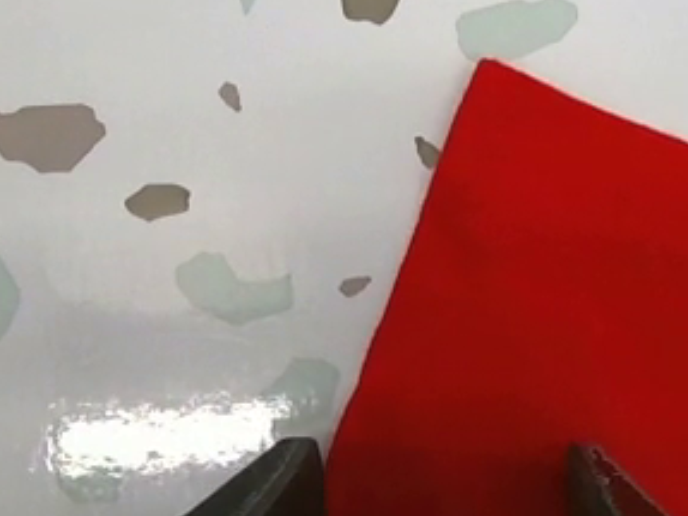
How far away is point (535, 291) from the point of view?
0.15 m

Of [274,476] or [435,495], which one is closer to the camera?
[274,476]

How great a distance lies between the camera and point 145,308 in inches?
6.32

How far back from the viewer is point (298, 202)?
16.0 cm

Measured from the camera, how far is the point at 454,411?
0.15 m

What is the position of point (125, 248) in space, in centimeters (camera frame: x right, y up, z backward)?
(-3.5, 0.1, -16.2)

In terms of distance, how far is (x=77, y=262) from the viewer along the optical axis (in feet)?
0.54

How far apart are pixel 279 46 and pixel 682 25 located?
0.07 m

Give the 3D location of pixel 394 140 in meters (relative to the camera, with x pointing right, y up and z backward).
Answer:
(0.009, 0.020, -0.159)

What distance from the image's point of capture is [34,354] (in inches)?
6.37

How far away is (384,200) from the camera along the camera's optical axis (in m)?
0.16

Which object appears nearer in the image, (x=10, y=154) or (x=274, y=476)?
(x=274, y=476)

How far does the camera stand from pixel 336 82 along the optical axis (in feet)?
0.53

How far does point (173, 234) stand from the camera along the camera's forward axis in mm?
162

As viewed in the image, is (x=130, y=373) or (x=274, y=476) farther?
(x=130, y=373)

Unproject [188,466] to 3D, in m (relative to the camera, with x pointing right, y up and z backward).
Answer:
(-0.025, -0.034, -0.156)

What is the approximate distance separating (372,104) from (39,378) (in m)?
0.07

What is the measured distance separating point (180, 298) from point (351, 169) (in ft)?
0.12

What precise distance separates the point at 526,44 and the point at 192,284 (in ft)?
0.23

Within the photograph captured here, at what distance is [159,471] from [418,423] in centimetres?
4.3
